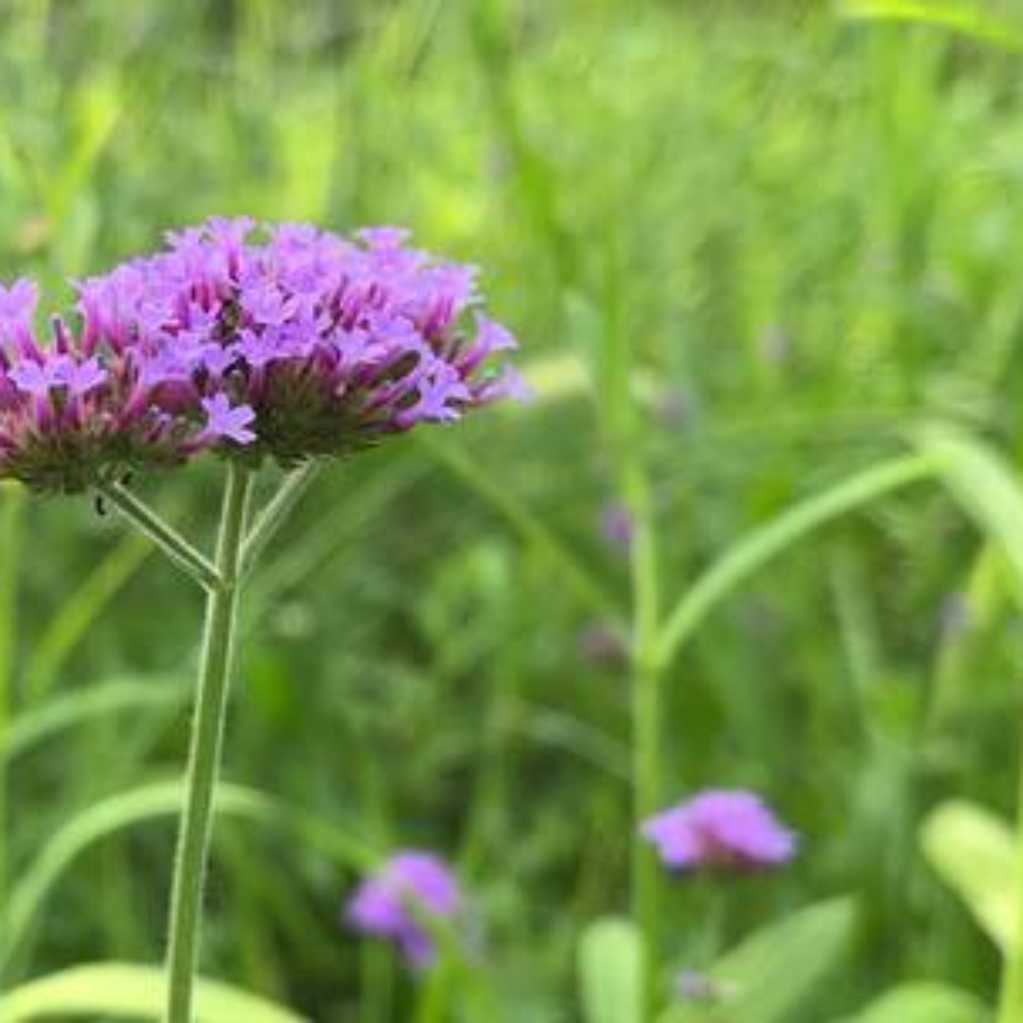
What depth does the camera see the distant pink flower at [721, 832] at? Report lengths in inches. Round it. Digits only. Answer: 23
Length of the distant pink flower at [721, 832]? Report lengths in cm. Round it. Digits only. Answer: 3
